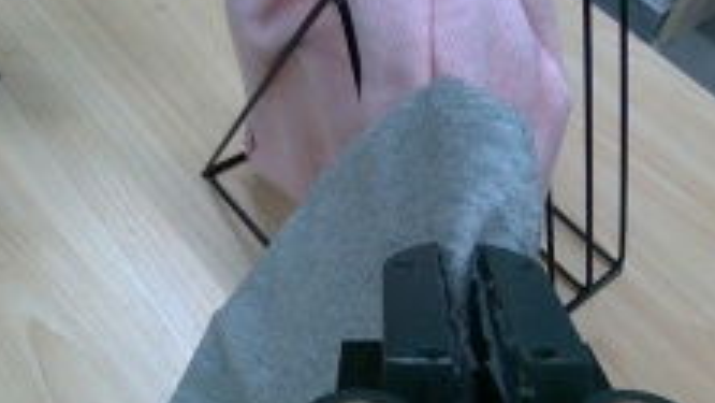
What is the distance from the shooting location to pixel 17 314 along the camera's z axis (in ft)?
1.120

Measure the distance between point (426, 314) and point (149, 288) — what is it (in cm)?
29.3

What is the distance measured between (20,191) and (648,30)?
58.52 inches

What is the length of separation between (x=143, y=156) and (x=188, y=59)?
0.285ft

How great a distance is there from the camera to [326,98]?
0.274 m

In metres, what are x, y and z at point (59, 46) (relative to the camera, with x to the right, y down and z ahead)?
(-0.188, -0.097, 0.464)

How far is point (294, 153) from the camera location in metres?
0.333

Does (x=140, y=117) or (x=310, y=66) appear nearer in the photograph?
(x=310, y=66)

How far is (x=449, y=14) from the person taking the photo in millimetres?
218

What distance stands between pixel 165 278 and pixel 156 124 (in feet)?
0.363

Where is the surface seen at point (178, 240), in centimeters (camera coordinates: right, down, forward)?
(-9.5, 2.1, 37.8)

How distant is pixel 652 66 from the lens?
526mm

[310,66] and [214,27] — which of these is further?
[214,27]

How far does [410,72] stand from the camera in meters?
0.219

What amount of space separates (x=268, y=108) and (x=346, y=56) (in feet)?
0.249

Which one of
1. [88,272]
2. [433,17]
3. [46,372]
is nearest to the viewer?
[433,17]

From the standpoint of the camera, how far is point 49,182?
0.394 m

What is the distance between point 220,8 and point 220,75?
6.9 centimetres

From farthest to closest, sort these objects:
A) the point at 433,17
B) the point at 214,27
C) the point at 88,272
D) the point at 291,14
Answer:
the point at 214,27
the point at 88,272
the point at 291,14
the point at 433,17

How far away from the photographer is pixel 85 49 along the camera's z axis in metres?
0.463

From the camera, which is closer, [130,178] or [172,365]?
[172,365]

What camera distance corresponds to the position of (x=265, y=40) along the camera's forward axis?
0.897ft

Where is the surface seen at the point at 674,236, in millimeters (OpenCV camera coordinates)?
(196, 22, 420)
